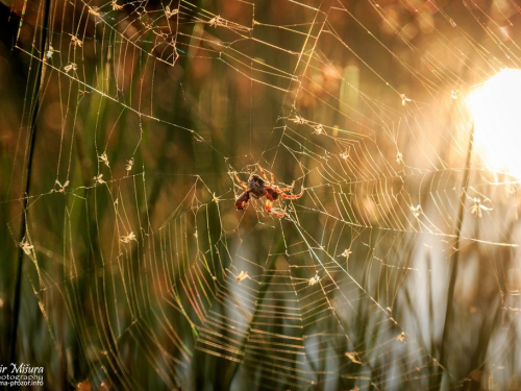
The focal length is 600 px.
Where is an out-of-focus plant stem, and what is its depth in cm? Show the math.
Pixel: (455, 252)
Edge pixels: (439, 384), (472, 121)
Apparent span = √((472 − 439)² + (384 − 121)²) = 265 px
Actual span ≈ 9.3 cm
Distance from the camera = focal length × actual span ÷ apparent span = 600 × 9.3 ÷ 265 = 21.1 cm
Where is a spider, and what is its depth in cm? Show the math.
Pixel: (264, 190)
Edge pixels: (238, 181), (301, 196)
Apparent span = √((301 − 238)² + (196 − 181)²) = 65 px
Actual span ≈ 2.7 cm
Distance from the camera = focal length × actual span ÷ apparent span = 600 × 2.7 ÷ 65 = 24.9 cm
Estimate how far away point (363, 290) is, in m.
0.224
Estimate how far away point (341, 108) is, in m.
0.232
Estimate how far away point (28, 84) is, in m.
0.224
